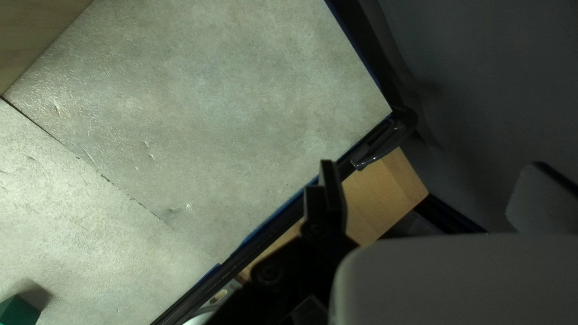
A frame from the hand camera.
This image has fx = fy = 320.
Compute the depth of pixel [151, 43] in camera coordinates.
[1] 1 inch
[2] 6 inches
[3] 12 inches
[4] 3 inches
3
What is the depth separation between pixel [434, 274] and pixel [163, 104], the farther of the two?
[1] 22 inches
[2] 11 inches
2
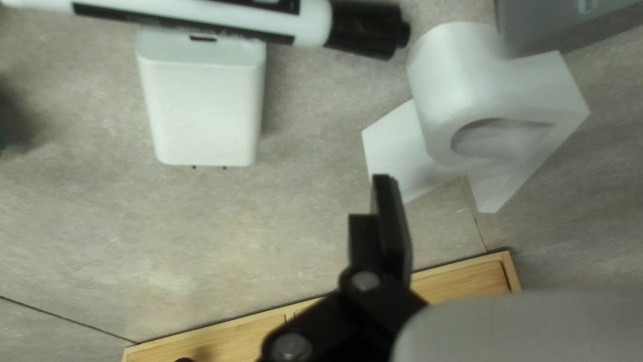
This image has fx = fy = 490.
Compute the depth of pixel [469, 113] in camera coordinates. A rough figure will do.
6 inches
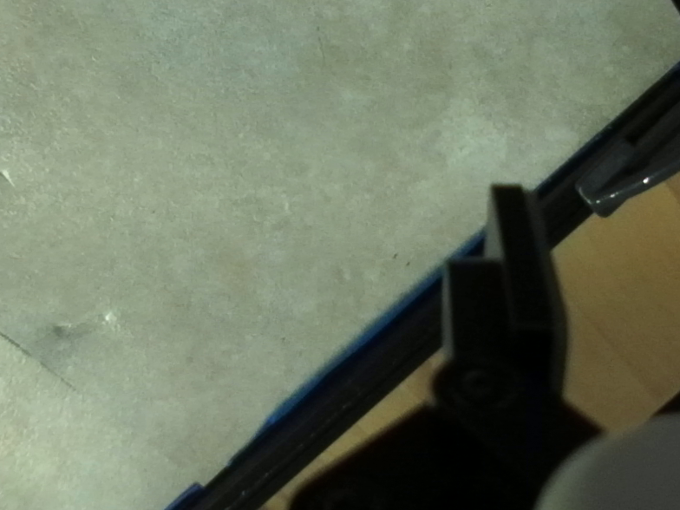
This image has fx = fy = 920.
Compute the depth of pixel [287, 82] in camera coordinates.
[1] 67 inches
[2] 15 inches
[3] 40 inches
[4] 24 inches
2
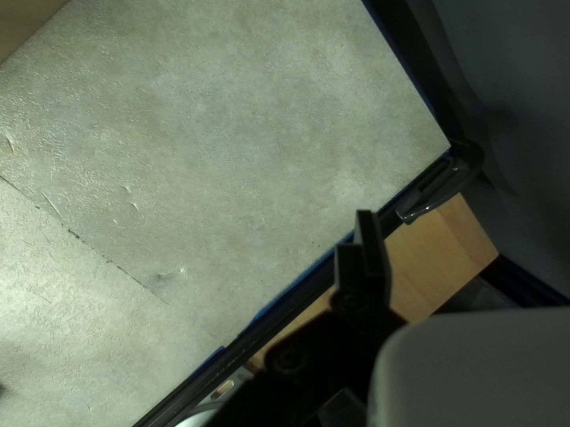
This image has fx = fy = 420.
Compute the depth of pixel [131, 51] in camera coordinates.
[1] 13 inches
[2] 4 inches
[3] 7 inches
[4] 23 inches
1
